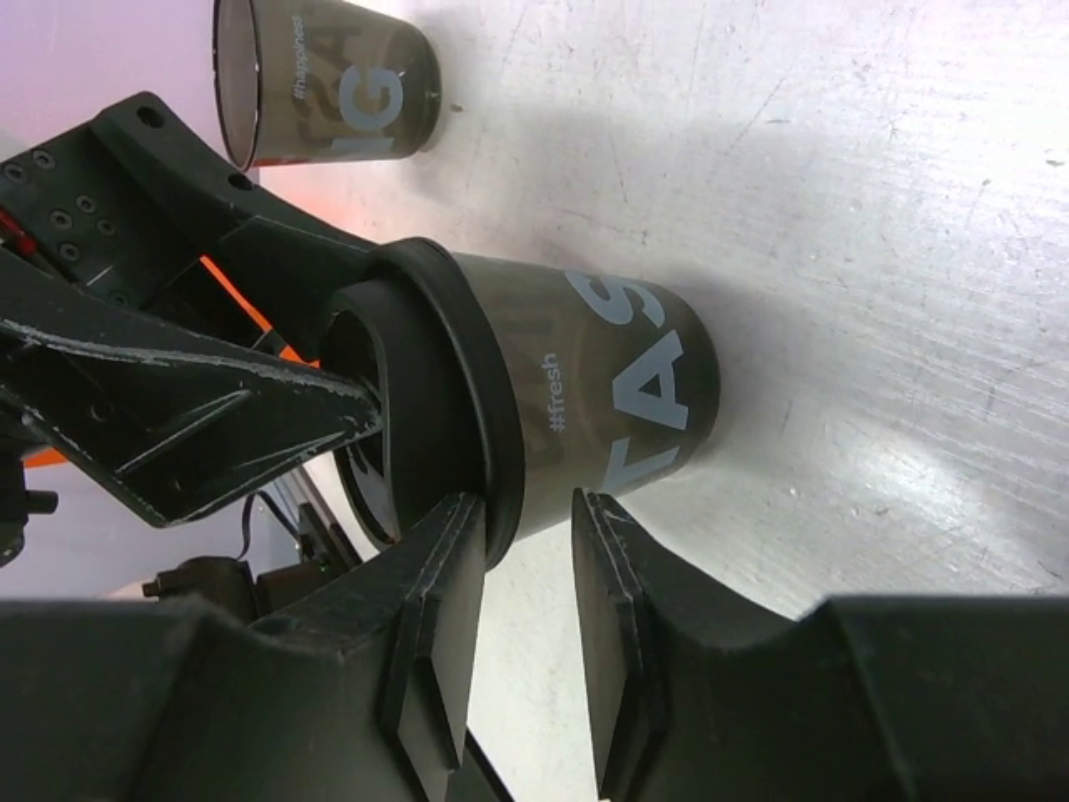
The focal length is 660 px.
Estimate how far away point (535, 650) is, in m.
0.318
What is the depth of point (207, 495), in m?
0.189
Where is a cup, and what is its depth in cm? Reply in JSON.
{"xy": [321, 79], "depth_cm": 27.9}
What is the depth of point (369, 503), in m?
0.178
